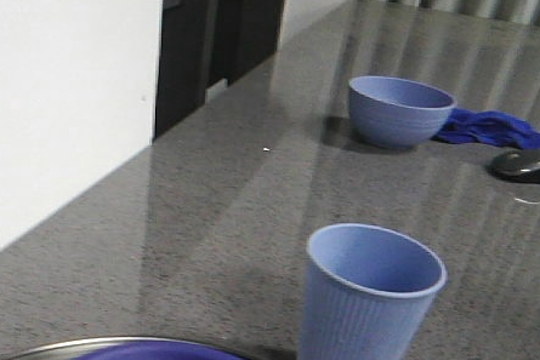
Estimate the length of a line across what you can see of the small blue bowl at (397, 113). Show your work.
True size ≈ 13.1 cm
Edge pixels: (348, 108), (447, 119)
Apparent size = sqrt((447 - 348)^2 + (119 - 108)^2) = 100 px
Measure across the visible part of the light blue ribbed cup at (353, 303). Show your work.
True size ≈ 7.2 cm
Edge pixels: (306, 276), (412, 337)
Apparent size = sqrt((412 - 306)^2 + (337 - 276)^2) = 122 px
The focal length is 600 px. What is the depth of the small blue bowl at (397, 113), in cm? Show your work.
Depth = focal length * true size / apparent size = 600 * 13.1 / 100 = 78.6 cm
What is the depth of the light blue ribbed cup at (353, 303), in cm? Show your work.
Depth = focal length * true size / apparent size = 600 * 7.2 / 122 = 35.4 cm
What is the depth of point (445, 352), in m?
0.470
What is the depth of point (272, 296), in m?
0.509
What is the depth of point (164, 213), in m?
0.607
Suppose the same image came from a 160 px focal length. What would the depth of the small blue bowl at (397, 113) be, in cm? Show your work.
Depth = focal length * true size / apparent size = 160 * 13.1 / 100 = 21.0 cm
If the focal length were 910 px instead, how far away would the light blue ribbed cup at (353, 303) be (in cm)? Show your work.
Depth = focal length * true size / apparent size = 910 * 7.2 / 122 = 53.7 cm
